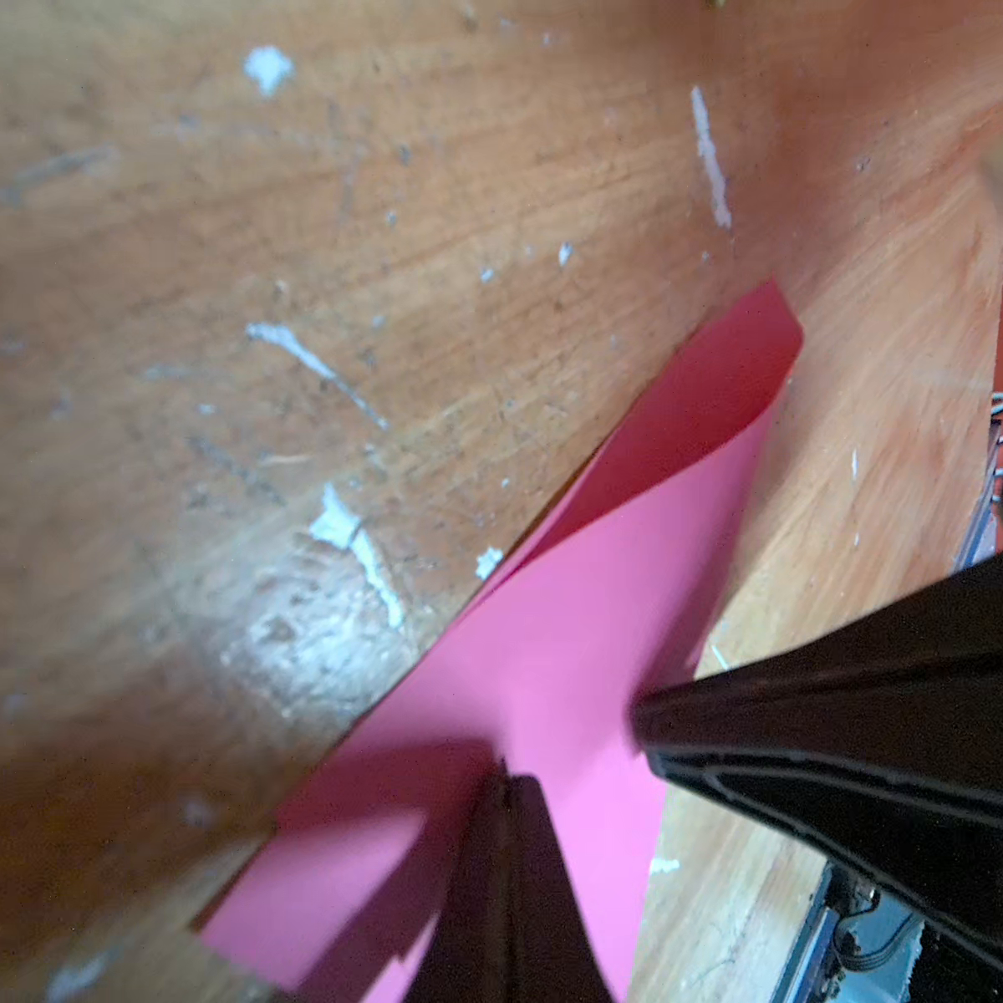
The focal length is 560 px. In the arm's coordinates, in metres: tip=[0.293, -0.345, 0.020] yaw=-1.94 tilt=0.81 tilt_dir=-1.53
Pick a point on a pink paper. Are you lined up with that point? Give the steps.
Pink paper: at (584, 628)
Spot straight below the gripper: (489, 795)
Offset right in the picture ≈ 0.025 m
Offset up in the picture ≈ 0.022 m
Picture right, in the arm's axes = (cos(yaw), sin(yaw)) = (cos(-1.94), sin(-1.94)) = (-0.361, -0.933)
Picture up, in the arm's axes = (-sin(yaw), cos(yaw)) = (0.933, -0.361)
Move = offset right × picture right + offset up × picture up = 0.025 × (-0.361, -0.933) + 0.022 × (0.933, -0.361) = (0.012, -0.031) m
Goal = tip + move = (0.293, -0.345) + (0.012, -0.031) = (0.305, -0.376) m
Length of the move = √(0.012² + (-0.031)²) = 0.033 m
Lined up (within 0.02 m)? 0.033 ≥ 0.02, so no
